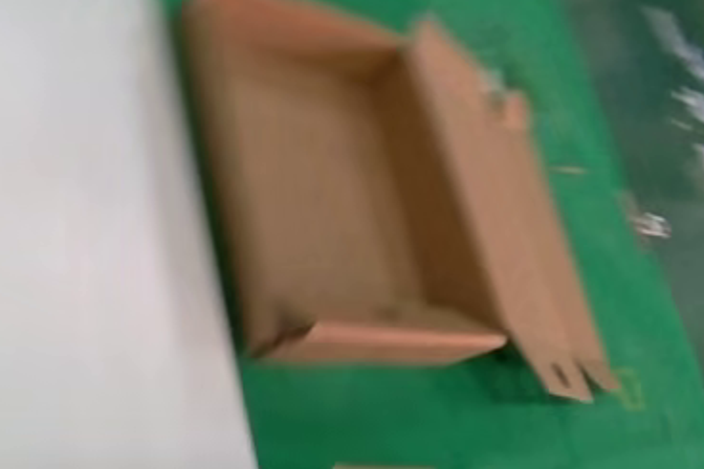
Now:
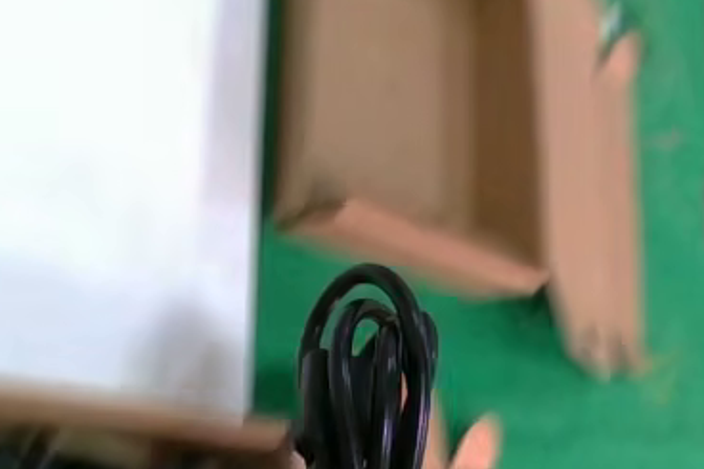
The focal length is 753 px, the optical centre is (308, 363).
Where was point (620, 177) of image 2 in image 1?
[542, 216]
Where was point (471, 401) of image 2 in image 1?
[468, 467]
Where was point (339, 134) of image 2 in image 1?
[284, 255]
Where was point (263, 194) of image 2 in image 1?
[233, 335]
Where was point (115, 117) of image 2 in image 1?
[84, 303]
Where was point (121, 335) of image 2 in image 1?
out of view
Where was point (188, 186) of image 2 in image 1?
[164, 346]
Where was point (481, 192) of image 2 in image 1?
[423, 269]
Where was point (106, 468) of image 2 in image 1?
out of view
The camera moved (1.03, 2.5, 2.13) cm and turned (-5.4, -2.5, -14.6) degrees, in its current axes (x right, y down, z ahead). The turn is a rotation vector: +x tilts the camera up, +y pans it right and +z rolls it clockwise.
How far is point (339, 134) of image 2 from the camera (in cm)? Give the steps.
Same point in image 1: (284, 255)
Lens distortion: small
With the camera's turn undone = (284, 255) rotated by (5.4, 2.5, 14.6) degrees = (354, 184)
Parallax in y = 184 − 134 = 50 px
Pixels from centre = 184 − 363 = -179 px
Depth = (focal length × move down − pixels from centre × move ahead) ÷ parallax = (753 × 2.5 − (-179) × 2.13) ÷ 50 = (1882.5 − (-381.27)) ÷ 50 = 2263.77 ÷ 50 = 45.3 cm
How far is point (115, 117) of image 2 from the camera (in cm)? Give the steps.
Same point in image 1: (84, 303)
Lens distortion: small
With the camera's turn undone = (84, 303) rotated by (5.4, 2.5, 14.6) degrees = (147, 182)
Parallax in y = 182 − 117 = 65 px
Pixels from centre = 182 − 363 = -181 px
Depth = (focal length × move down − pixels from centre × move ahead) ÷ parallax = (753 × 2.5 − (-181) × 2.13) ÷ 65 = (1882.5 − (-385.53)) ÷ 65 = 2268.03 ÷ 65 = 34.9 cm
